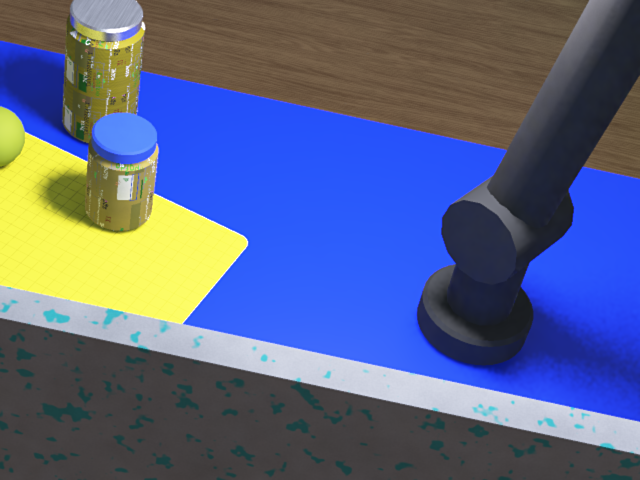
Guess how far the jar @ (121, 171) is from the lens. Reply in plain English.
I'd estimate 4.2 feet.
Could you check which is nearer to the camera, point (128, 159) or point (454, 192)? Reply in plain English.
Point (128, 159) is nearer.
i need the depth for point (349, 62)
Reply in plain English.
Its depth is about 10.2 feet.
What's the range from the camera to point (576, 35)? Reply in plain English.
Around 3.5 feet.
In this image, is point (80, 102) over 2.6 feet away from the camera? Write 1 for yes and 0 for no.
1
